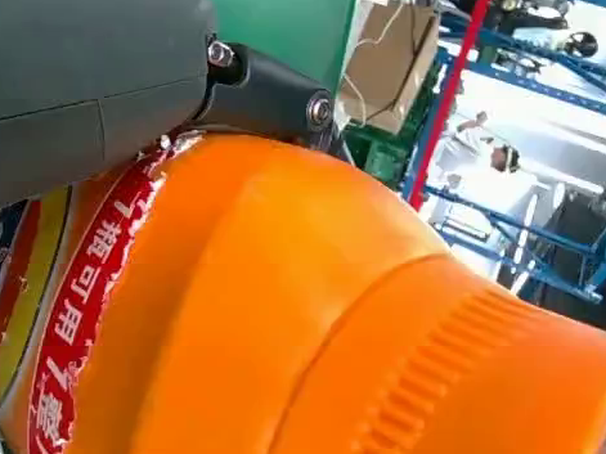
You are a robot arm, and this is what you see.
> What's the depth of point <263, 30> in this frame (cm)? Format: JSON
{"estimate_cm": 70.9}
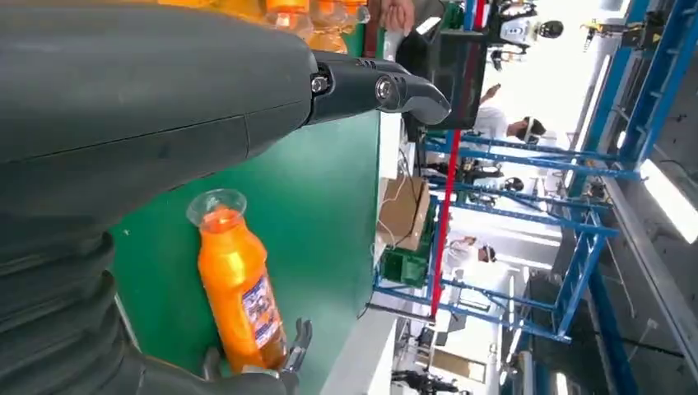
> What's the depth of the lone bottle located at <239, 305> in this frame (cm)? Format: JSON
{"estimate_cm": 41.2}
